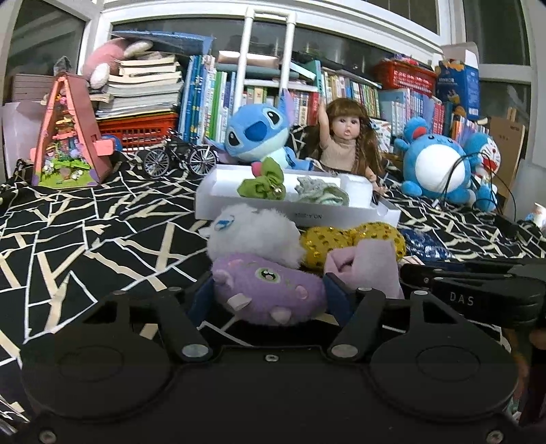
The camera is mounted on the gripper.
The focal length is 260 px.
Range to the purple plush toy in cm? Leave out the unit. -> 13
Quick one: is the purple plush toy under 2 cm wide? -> Nope
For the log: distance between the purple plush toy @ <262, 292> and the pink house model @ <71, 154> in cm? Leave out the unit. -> 51
